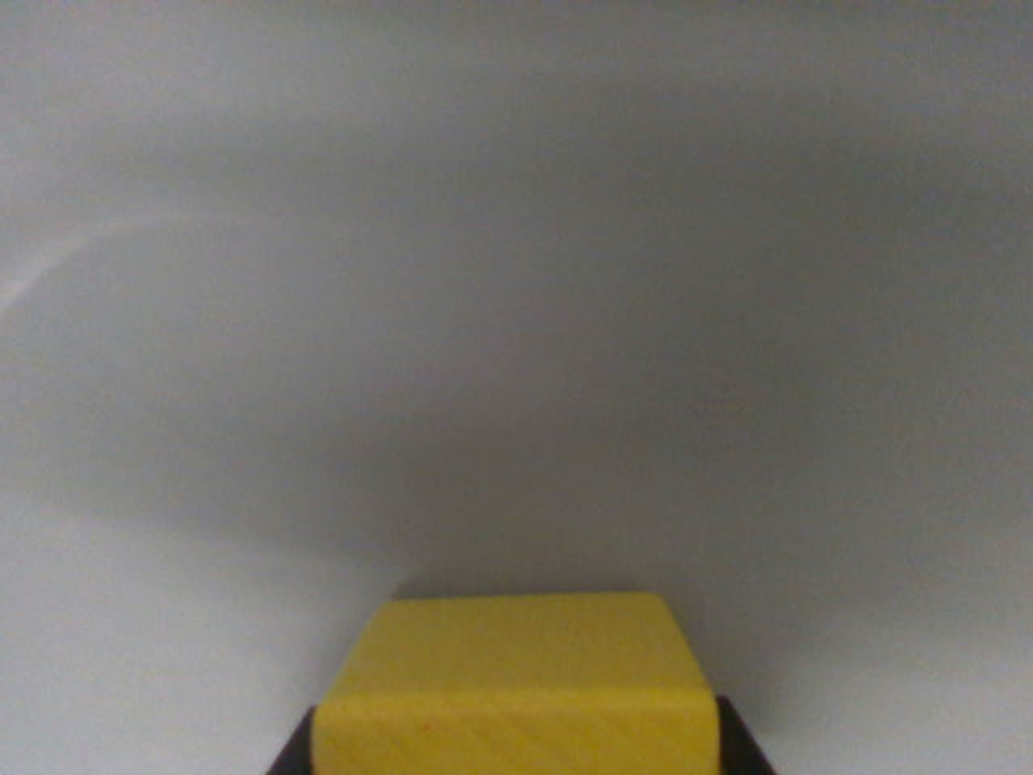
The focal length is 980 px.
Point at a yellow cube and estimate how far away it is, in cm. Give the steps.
Location: (560, 685)
Opposite edges: (334, 683), (706, 683)
Size in the image = 706 − 334 = 372 px
Real size ≈ 4.3 cm
Depth = focal length × real size ÷ size in the image = 980 × 4.3 ÷ 372 = 11.3 cm
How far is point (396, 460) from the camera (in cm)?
15.0
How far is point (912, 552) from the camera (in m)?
0.150
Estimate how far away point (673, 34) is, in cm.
14.5
